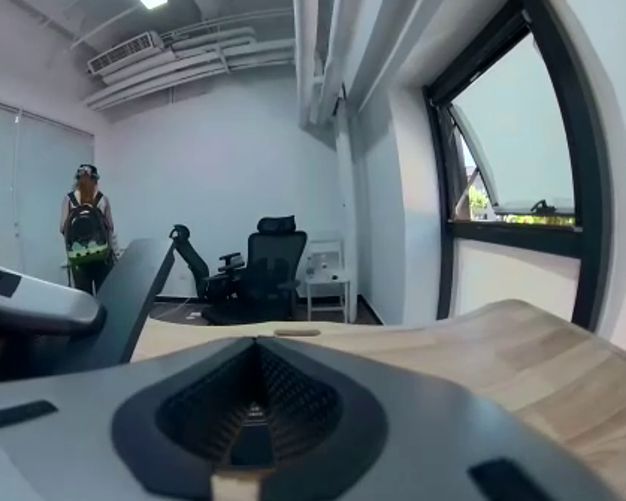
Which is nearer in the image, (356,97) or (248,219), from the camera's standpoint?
(356,97)

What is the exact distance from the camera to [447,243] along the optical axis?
4.319 feet

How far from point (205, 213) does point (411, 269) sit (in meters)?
1.996

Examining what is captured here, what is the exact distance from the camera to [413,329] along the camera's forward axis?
53.8 cm

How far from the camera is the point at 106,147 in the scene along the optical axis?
6.376 feet

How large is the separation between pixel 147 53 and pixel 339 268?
2.846 meters

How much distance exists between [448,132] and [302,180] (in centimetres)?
139.9

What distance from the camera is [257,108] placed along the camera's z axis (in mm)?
2095

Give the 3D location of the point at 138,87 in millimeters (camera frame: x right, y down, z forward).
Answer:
(-1836, -1813, 1609)

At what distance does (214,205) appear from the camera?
2200 mm

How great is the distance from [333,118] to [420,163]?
1001 millimetres

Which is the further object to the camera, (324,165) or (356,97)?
(324,165)

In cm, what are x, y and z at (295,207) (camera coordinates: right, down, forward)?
(-17.4, -44.0, 227.1)

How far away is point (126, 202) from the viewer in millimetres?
2085

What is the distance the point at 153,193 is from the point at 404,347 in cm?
273.6

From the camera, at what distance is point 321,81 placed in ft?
5.519

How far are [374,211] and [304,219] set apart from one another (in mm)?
725

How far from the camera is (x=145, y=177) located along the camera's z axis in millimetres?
2072

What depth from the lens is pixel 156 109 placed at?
6.465ft

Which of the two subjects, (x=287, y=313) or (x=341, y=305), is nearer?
(x=287, y=313)

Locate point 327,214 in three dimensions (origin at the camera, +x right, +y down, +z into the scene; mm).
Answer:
(157, -361, 2303)
